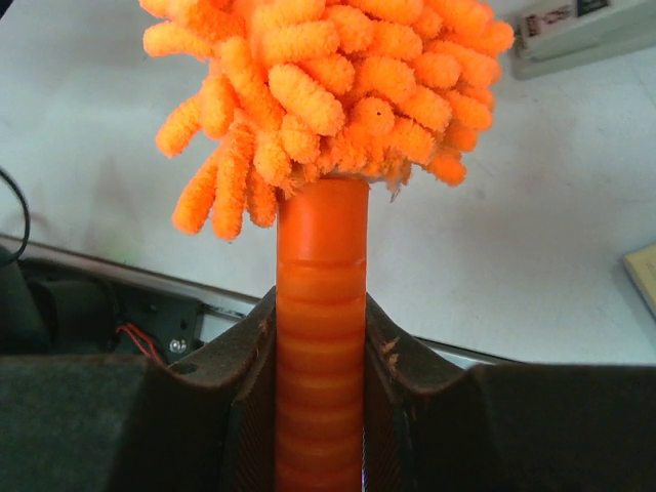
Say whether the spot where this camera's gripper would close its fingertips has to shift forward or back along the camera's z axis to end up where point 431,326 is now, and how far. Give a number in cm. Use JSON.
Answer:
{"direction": "forward", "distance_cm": 12.4}

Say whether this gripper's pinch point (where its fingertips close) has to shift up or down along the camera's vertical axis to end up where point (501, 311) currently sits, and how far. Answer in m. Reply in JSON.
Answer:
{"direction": "down", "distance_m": 0.022}

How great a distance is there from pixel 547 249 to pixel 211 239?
0.245m

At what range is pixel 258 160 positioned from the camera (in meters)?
0.089

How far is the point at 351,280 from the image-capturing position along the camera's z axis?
0.340 ft

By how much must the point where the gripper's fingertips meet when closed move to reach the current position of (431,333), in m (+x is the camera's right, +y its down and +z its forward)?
(0.072, 0.039, 0.124)

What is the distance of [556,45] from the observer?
237 mm

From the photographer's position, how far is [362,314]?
107 mm

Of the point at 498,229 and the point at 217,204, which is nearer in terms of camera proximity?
the point at 217,204

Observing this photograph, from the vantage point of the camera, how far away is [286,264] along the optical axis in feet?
0.343

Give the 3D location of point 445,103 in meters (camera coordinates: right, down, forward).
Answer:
(0.028, -0.035, 0.095)

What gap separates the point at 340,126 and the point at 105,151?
35.6 centimetres

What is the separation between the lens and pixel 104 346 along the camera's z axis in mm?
327

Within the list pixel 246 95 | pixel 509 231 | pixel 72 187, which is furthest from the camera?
pixel 72 187

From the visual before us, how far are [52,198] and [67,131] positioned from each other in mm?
65

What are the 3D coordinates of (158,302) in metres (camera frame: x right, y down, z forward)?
(-0.137, 0.043, 0.329)

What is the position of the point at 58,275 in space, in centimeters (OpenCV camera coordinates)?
(-24.1, 2.2, 36.2)

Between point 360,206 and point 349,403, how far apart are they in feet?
0.165

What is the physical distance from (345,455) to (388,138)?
0.261 ft

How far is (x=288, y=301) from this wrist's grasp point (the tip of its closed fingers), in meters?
0.046

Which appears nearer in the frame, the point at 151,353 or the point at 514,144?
the point at 514,144

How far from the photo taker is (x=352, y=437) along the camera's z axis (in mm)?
104

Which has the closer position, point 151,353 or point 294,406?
point 294,406

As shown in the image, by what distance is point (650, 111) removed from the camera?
9.55 inches

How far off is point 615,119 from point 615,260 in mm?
87

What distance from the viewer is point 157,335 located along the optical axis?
327 mm

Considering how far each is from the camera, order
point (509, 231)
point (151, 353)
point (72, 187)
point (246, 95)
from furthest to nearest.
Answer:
point (72, 187) → point (151, 353) → point (509, 231) → point (246, 95)
